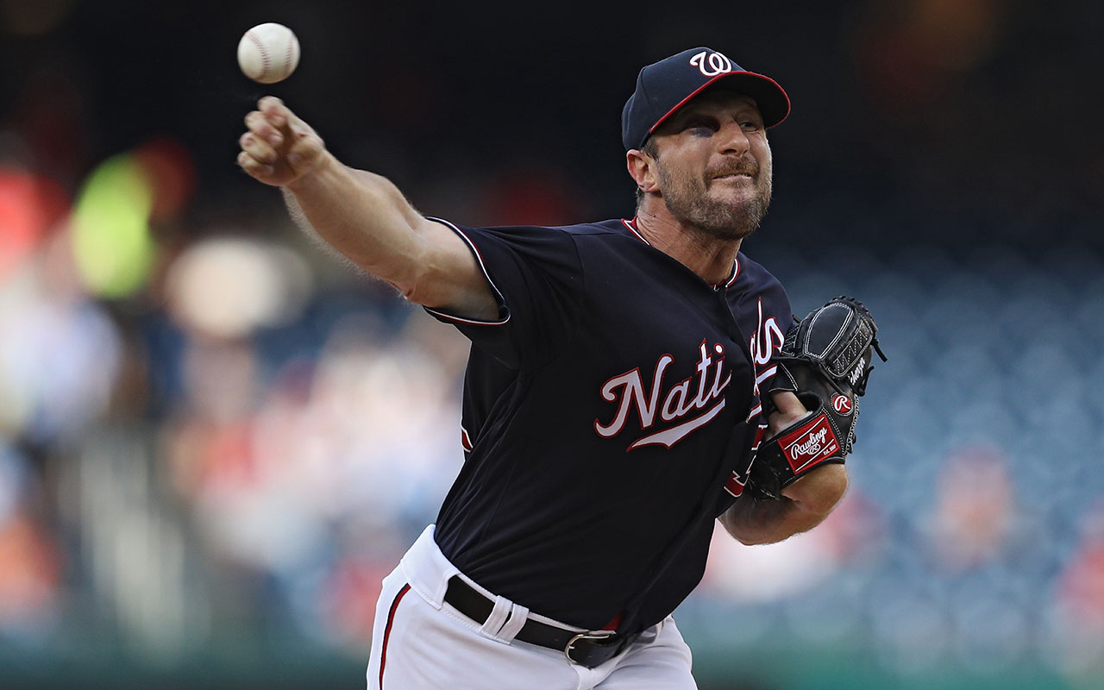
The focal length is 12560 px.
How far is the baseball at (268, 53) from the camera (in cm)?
1568.0
